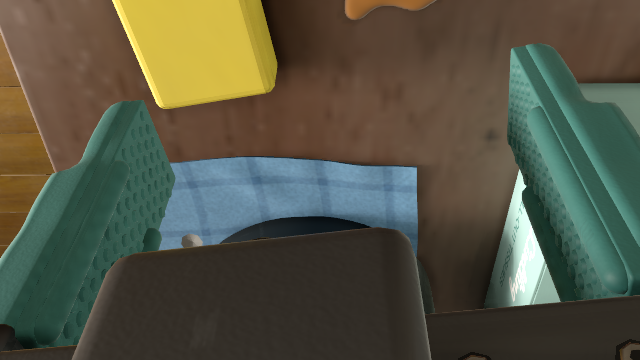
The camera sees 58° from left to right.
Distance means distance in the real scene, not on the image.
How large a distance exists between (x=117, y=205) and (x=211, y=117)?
7.54 inches

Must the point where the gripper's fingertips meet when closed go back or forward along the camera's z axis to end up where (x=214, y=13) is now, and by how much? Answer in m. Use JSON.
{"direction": "forward", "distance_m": 0.094}

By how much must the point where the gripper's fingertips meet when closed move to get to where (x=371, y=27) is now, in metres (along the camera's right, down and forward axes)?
(0.023, -0.058, 0.127)

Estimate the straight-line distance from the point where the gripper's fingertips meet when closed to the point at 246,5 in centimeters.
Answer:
11.4

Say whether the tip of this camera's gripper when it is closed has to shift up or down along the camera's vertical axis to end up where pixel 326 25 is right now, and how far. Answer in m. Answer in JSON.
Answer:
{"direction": "up", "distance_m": 0.059}

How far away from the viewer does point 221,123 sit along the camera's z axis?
0.321 meters

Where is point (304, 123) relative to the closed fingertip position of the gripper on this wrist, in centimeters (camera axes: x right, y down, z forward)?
(-1.1, -1.5, 16.3)

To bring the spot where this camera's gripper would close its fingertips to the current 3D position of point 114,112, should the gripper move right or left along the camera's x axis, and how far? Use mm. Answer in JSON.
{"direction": "left", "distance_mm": 55}

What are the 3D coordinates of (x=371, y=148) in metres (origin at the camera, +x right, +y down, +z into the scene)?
(0.029, -0.018, 0.331)

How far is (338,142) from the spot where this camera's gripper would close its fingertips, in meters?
0.171

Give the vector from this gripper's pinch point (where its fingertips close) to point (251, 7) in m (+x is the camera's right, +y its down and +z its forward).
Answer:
(-0.032, -0.058, 0.094)

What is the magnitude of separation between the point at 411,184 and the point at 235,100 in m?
0.115

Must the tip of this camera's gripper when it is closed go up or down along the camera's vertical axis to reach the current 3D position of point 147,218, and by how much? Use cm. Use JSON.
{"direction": "down", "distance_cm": 2.7}

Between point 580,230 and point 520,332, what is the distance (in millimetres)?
35

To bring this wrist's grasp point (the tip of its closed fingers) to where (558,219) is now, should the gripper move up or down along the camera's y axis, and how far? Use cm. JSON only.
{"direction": "down", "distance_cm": 2.5}

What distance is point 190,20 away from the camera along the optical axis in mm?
253

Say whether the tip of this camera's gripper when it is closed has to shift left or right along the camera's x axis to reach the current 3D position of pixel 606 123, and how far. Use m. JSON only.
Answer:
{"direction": "right", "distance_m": 0.053}

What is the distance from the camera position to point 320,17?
28.1cm

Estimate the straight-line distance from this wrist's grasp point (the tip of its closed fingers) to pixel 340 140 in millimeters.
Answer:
171

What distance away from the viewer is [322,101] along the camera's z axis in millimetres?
311
